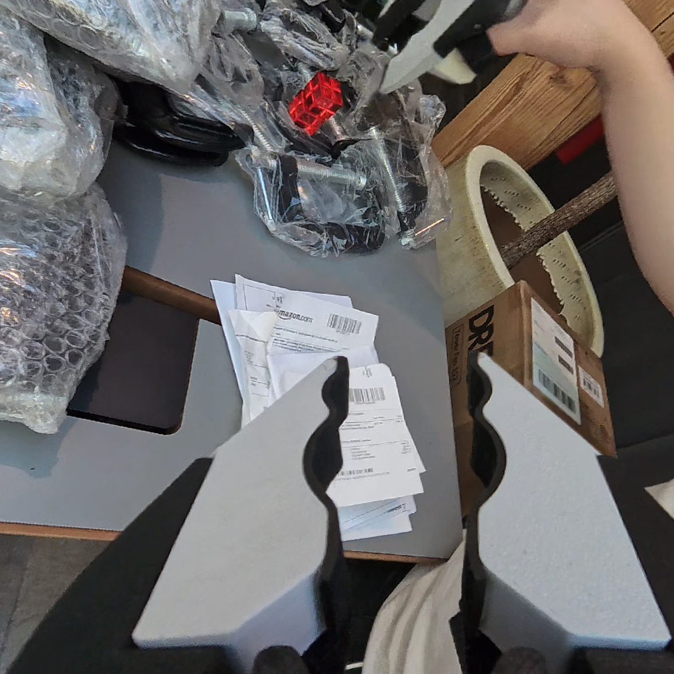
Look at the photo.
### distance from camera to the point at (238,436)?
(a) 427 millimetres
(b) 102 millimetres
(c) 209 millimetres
(b)

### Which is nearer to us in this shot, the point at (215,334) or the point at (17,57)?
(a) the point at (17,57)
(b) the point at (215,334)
(a)

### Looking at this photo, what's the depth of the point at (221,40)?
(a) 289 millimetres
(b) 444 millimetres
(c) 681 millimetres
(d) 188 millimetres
(b)

